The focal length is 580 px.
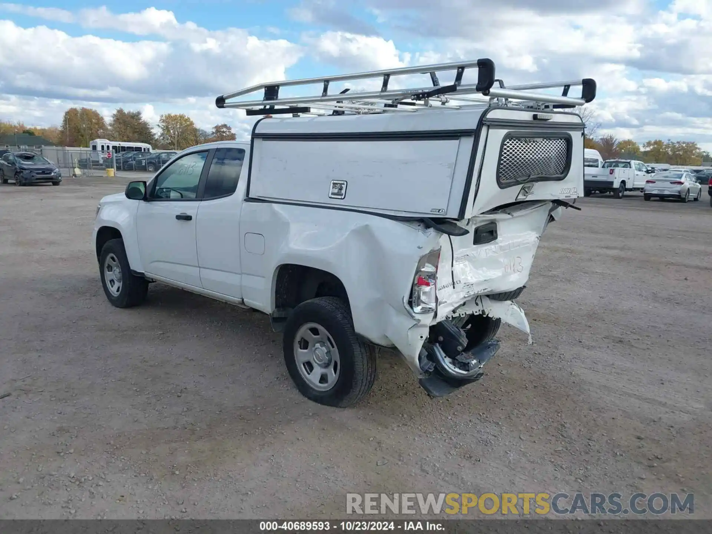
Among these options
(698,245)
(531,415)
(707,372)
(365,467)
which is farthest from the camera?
(698,245)

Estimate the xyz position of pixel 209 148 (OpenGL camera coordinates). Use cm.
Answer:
(-143, 115, -565)

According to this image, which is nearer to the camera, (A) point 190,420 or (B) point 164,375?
(A) point 190,420

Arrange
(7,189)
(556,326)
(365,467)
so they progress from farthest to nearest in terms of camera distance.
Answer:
(7,189) > (556,326) > (365,467)

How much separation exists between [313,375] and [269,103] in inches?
88.8

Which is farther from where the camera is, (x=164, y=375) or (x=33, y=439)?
(x=164, y=375)

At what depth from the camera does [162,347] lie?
5711 mm

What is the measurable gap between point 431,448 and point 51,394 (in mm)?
3030

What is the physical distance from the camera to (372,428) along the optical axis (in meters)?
4.19

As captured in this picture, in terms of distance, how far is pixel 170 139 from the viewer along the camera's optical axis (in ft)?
251

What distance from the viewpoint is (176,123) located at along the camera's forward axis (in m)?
76.6

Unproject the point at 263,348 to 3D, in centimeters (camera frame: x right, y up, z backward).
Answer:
(-92, -81, -575)

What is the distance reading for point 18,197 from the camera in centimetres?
2138

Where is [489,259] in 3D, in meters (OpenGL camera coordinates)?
(1.00, 0.06, -4.36)

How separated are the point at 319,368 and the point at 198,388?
109 cm

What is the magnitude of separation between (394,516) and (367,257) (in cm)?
162

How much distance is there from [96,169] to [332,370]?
48.0 metres

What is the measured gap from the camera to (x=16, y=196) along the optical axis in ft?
72.1

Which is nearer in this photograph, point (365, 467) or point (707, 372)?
point (365, 467)

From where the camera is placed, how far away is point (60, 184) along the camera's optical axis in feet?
96.9

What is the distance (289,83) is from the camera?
4.62 metres

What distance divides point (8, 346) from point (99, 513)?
3.19 m

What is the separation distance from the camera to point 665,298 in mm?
7930
